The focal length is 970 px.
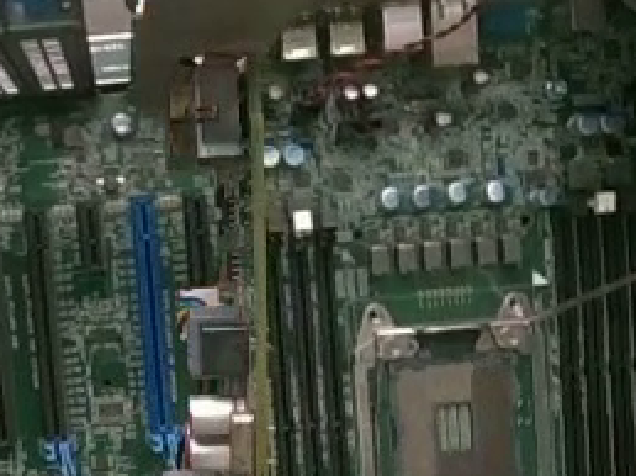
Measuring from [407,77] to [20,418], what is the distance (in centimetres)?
20.1

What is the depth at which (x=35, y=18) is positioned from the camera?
0.263 m

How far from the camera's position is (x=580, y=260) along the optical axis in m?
0.405

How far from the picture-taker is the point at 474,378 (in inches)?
15.60

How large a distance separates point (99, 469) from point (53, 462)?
1.9 cm

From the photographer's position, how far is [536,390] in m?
0.403

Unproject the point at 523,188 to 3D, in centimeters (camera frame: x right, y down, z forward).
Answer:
(7.9, -1.8, 40.4)

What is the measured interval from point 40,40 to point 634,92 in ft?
0.796

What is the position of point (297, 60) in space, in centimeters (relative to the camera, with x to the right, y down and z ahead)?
(-0.9, -6.8, 38.4)

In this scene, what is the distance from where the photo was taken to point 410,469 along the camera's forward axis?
0.390 meters

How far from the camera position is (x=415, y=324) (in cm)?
39.3

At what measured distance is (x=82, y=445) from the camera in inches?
14.47

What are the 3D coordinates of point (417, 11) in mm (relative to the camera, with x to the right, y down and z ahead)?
(34, -81, 368)

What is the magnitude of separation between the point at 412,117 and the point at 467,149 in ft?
0.082

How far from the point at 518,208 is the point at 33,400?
0.206m

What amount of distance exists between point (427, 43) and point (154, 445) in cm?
18.1

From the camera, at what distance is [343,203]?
1.279ft

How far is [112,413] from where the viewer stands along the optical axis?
369mm
